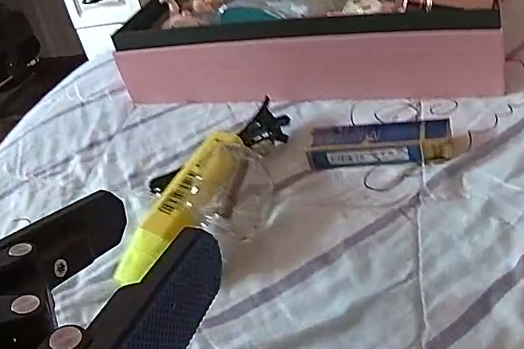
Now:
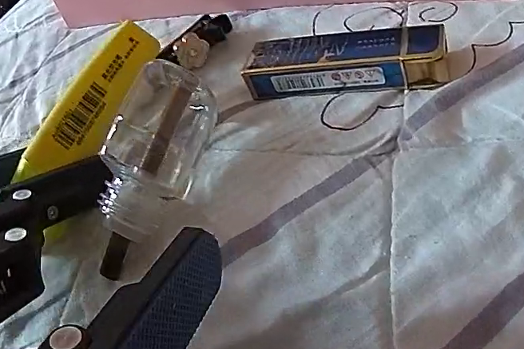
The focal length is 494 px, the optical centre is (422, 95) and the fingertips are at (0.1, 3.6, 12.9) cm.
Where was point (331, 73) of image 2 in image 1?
[370, 152]
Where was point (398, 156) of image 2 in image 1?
[421, 207]
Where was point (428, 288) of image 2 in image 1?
[445, 286]
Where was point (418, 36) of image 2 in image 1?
[432, 126]
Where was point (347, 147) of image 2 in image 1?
[385, 201]
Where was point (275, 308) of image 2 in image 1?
[344, 302]
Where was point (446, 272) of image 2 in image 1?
[456, 276]
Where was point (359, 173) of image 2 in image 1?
[395, 218]
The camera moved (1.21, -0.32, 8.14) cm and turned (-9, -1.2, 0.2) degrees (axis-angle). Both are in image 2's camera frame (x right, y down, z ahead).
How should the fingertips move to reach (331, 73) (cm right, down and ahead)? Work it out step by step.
Same point in image 1: (370, 152)
Lens distortion: small
With the camera's turn undone = (370, 152) rotated by (9, 1.2, -0.2) degrees = (381, 74)
Disparity in x = 381 - 331 = 50 px
Pixels from centre = 381 - 422 = -41 px
Depth = (focal length × move right - pixels from centre × move ahead) / disparity = (494 × 1.21 - (-41) × 8.14) / 50 = (597.74 - (-333.74)) / 50 = 931.48 / 50 = 18.6 cm
Right of the camera = (x - centre x) × depth / focal length = (331 - 422) × 18.6 / 494 = -3.4 cm
Down from the camera = (y - centre y) × depth / focal length = (73 - 95) × 18.6 / 494 = -0.8 cm
Offset = (right, down, depth) - fingertips = (-3.4, -0.8, 18.6) - (0.1, 3.6, 12.9) = (-3.5, -4.4, 5.7) cm
Between the fingers? no
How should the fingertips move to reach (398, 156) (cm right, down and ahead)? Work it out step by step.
Same point in image 1: (421, 207)
Lens distortion: small
With the camera's turn undone = (421, 207) rotated by (9, 1.2, -0.2) degrees = (432, 128)
Disparity in x = 432 - 398 = 34 px
Pixels from centre = 432 - 422 = 10 px
Depth = (focal length × move right - pixels from centre × move ahead) / disparity = (494 × 1.21 - 10 × 8.14) / 34 = (597.74 - 81.4) / 34 = 516.34 / 34 = 15.2 cm
Right of the camera = (x - centre x) × depth / focal length = (398 - 422) × 15.2 / 494 = -0.7 cm
Down from the camera = (y - centre y) × depth / focal length = (156 - 95) × 15.2 / 494 = 1.9 cm
Offset = (right, down, depth) - fingertips = (-0.7, 1.9, 15.2) - (0.1, 3.6, 12.9) = (-0.8, -1.7, 2.3) cm
Between the fingers? no
